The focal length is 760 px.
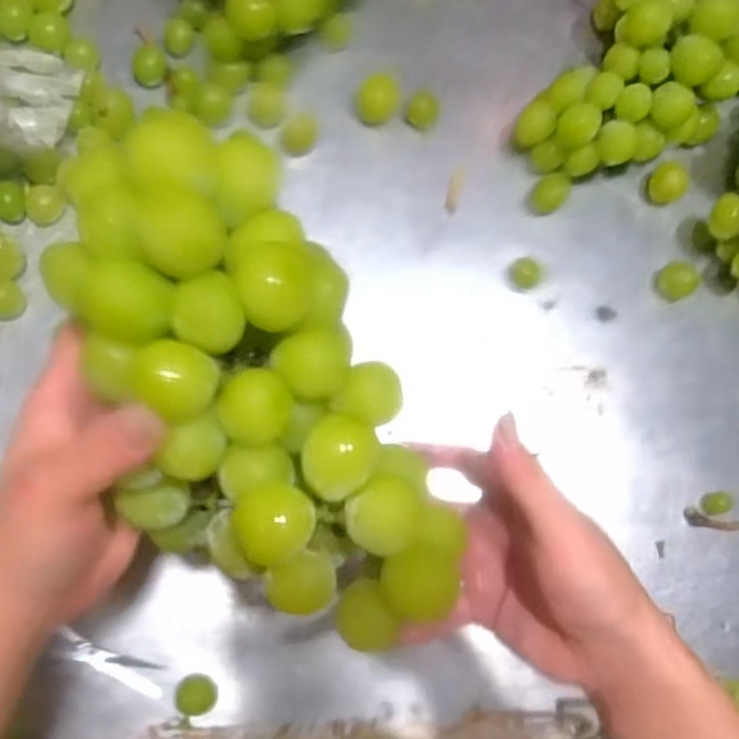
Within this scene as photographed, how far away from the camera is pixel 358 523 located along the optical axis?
9.56 inches

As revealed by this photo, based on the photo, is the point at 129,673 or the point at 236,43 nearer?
the point at 129,673

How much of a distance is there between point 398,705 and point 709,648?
20.6 cm

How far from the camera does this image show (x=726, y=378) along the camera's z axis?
0.534 meters

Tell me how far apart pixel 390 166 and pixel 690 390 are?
0.254 metres

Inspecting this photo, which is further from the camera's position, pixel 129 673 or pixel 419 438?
pixel 419 438

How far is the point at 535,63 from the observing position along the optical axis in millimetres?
572

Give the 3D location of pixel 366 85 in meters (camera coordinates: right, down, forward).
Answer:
(-0.005, -0.189, 0.544)

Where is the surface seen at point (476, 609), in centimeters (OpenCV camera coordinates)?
(4.9, 11.3, 34.7)

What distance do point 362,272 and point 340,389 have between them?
28.0 cm

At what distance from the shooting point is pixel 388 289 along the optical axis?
52.2 cm

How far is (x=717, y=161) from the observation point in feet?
1.812

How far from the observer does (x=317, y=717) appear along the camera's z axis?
1.484 ft

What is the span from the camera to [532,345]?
1.731 feet

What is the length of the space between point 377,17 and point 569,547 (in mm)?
421

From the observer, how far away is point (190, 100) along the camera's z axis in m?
0.516

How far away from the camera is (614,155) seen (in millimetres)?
526

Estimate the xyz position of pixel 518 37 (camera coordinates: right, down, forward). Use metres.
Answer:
(0.101, -0.228, 0.574)

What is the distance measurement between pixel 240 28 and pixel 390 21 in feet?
0.440

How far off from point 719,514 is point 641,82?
0.273m
